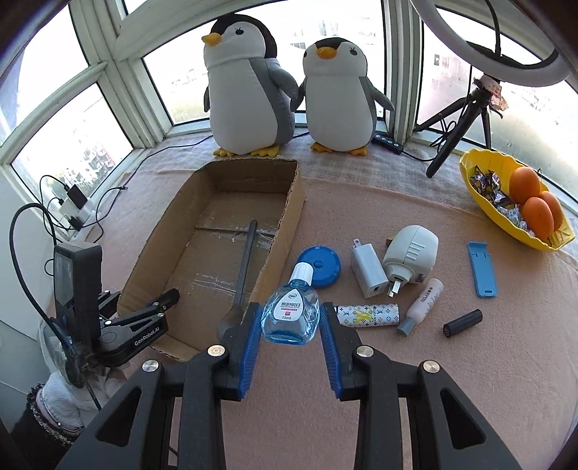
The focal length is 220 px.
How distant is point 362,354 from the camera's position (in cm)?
7.4

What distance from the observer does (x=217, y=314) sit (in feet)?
0.801

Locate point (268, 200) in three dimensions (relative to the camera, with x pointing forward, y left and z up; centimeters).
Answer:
(32.6, 3.2, 7.6)

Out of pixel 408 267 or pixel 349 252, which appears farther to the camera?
pixel 349 252

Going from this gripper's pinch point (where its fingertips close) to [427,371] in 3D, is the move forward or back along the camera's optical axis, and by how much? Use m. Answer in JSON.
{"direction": "back", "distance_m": 0.070}

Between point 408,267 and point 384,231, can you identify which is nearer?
point 408,267

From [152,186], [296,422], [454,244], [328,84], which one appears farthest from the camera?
[152,186]

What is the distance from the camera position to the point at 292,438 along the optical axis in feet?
0.533

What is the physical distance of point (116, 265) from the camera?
0.324 m

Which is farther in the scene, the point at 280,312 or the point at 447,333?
the point at 447,333

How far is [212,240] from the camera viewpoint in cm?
30.4

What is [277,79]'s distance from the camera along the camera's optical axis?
0.301m

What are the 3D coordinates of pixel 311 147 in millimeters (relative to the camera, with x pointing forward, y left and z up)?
(388, -40, 196)

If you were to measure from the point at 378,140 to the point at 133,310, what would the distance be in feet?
1.607

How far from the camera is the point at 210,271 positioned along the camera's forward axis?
0.277 m

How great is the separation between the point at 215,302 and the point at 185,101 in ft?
1.987

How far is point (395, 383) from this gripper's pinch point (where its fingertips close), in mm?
79

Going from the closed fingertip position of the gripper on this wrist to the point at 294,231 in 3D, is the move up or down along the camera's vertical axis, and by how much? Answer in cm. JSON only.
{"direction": "up", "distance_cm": 6.1}

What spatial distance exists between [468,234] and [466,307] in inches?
4.40

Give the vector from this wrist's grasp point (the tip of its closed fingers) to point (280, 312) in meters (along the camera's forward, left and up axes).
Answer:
(-0.020, 0.006, 0.006)

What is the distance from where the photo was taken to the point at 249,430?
0.561ft

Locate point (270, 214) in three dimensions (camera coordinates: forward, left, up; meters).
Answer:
(0.308, 0.027, 0.051)

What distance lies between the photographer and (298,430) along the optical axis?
6.55 inches

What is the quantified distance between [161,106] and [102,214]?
37.9cm

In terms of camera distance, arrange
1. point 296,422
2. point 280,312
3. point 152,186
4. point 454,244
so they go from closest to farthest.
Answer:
1. point 280,312
2. point 296,422
3. point 454,244
4. point 152,186

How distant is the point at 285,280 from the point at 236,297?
6.1cm

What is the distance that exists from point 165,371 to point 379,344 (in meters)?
0.199
